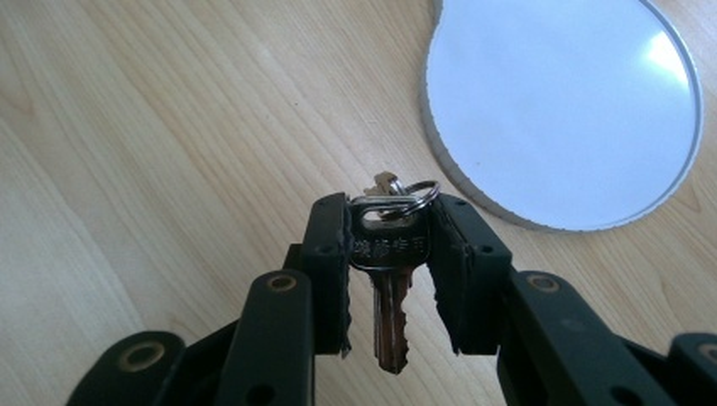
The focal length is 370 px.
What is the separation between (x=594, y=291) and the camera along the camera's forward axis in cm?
21.2

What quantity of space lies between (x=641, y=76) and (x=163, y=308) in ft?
1.01

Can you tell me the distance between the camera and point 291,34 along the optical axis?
0.734 feet

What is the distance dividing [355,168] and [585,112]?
0.463 ft

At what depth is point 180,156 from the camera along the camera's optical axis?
0.681 feet

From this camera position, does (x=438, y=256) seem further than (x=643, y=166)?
No

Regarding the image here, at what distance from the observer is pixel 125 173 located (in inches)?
8.03

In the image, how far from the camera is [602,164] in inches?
8.36

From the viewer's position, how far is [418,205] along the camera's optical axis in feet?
0.33

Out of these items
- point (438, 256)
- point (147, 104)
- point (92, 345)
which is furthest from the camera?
point (147, 104)

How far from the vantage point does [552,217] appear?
203 mm

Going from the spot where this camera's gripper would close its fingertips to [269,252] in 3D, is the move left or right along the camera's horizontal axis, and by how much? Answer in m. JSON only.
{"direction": "left", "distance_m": 0.057}

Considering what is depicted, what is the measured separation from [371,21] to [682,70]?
19.4 centimetres

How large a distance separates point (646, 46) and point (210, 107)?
0.27 m

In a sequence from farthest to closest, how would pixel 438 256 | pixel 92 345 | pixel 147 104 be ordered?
1. pixel 147 104
2. pixel 92 345
3. pixel 438 256

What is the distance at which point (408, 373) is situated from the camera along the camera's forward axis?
0.20 meters

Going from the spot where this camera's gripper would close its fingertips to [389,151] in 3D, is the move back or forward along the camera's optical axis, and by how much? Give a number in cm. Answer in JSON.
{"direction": "forward", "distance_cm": 10.4}

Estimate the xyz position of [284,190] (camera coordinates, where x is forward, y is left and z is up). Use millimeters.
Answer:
(209, 41, 7)

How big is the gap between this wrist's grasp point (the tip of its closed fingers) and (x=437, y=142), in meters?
0.11

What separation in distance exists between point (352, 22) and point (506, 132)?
115 mm

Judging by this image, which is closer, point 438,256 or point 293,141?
point 438,256

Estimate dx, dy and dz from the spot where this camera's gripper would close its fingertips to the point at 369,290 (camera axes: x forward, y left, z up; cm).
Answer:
(9.1, 0.2, -4.2)

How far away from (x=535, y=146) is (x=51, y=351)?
283 mm

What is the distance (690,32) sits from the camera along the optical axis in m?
0.24

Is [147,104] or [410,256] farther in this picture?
[147,104]

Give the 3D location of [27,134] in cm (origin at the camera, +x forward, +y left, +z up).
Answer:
(20.4, 18.4, 3.8)

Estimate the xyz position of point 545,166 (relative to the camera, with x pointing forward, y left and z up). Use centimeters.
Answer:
(21.0, -10.7, 2.1)
